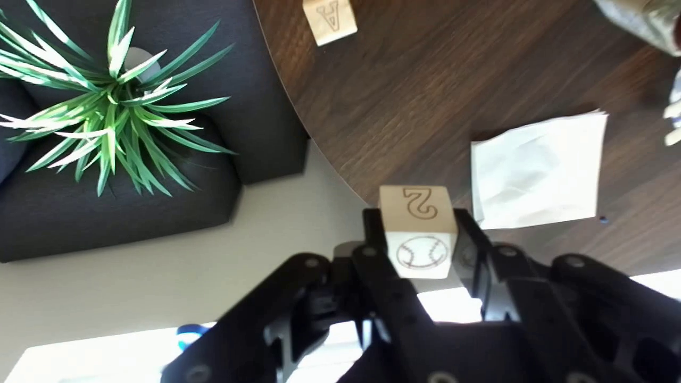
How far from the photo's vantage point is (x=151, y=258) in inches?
43.94

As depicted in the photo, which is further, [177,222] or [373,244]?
[177,222]

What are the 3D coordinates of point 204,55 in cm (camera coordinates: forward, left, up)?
(90.9, 32.4, 32.2)

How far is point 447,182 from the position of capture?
401mm

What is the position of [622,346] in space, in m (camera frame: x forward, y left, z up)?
(0.104, -0.074, -0.041)

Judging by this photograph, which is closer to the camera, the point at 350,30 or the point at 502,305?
the point at 502,305

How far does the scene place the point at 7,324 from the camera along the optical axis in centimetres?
104.2

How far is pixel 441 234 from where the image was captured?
0.149m

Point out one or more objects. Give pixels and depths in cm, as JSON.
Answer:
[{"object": "pale wooden cube", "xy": [421, 256], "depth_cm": 15.5}, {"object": "napkin", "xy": [538, 169], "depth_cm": 38.4}]

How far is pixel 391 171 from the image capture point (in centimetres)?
39.0

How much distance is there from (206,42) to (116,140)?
295 millimetres

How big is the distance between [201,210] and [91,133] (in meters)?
0.360

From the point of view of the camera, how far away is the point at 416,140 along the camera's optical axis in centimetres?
36.8

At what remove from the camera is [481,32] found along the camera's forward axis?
306 mm

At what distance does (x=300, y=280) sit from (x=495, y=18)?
27.8 cm

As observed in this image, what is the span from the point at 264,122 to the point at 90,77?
0.415 metres

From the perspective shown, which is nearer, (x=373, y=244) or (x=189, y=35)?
(x=373, y=244)

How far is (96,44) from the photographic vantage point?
0.911 m
